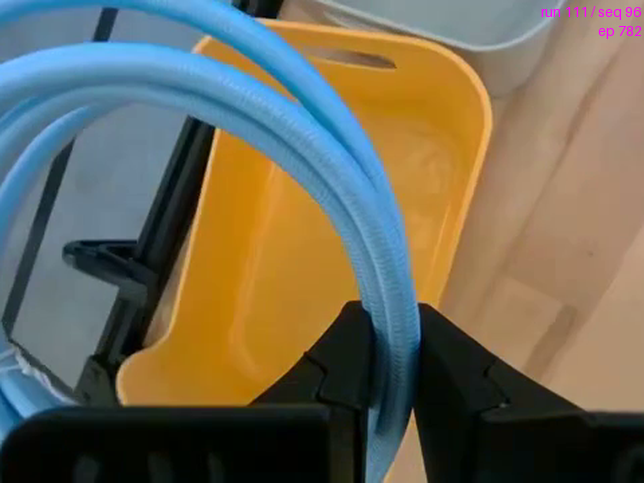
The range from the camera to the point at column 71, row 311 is one hundred fifty-three centimetres.
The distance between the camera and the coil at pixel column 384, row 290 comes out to nine centimetres.
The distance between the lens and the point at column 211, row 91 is eight centimetres.
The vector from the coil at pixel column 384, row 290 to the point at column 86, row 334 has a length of one hundred sixty-five centimetres.
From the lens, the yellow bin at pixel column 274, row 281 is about twenty-eight centimetres away.
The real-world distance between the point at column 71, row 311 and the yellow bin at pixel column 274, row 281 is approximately one hundred fifty-two centimetres.
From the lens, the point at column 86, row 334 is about one hundred fifty centimetres away.
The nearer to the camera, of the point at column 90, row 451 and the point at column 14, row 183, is the point at column 90, row 451.
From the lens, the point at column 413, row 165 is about twenty-four centimetres away.
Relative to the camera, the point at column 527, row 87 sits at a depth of twenty-two centimetres.
